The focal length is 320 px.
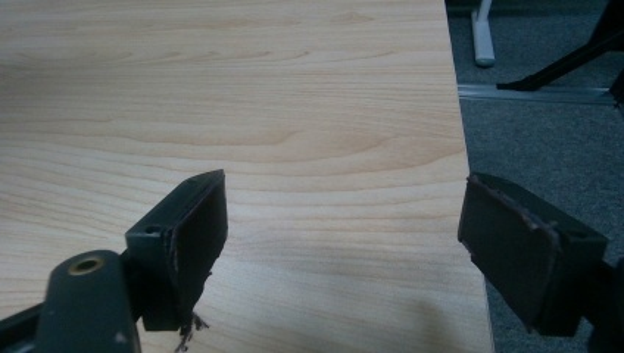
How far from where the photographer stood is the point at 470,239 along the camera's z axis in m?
0.093

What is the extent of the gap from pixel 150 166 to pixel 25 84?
19.1 centimetres

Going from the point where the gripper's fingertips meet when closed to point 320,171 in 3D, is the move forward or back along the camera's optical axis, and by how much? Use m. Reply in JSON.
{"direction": "forward", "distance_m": 0.053}

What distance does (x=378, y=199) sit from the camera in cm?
14.9

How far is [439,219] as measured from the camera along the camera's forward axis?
0.454 ft

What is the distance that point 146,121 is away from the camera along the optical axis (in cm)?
21.4

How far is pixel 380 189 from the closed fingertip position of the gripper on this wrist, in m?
0.048

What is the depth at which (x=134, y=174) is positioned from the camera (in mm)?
179

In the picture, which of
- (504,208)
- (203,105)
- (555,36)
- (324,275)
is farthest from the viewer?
(555,36)

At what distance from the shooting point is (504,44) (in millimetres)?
1376

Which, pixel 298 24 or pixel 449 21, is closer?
pixel 298 24

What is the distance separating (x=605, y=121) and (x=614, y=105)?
10.1cm

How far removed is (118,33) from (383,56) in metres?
0.276

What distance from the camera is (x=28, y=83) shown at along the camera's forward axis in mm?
273

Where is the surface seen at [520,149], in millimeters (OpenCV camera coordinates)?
(636, -82, 969)

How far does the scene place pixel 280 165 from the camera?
6.74 inches

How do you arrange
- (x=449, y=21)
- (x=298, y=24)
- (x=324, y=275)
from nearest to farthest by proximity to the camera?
(x=324, y=275) < (x=298, y=24) < (x=449, y=21)

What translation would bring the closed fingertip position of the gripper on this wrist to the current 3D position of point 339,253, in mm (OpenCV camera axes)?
(3, 26, 21)

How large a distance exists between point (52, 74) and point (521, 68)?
4.804ft

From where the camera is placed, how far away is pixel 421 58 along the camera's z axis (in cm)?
22.9

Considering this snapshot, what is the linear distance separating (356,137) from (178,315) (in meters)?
0.133

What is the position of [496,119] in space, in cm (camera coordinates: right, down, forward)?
(62.0, -18.8, 106.4)

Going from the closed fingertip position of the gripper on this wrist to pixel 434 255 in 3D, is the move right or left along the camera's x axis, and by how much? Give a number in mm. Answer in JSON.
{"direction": "right", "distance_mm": 41}

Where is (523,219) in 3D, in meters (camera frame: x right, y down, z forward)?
(0.048, 0.010, 0.072)

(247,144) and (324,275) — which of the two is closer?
(324,275)

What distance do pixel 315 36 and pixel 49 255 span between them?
23.6cm

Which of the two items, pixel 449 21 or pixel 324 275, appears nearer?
pixel 324 275
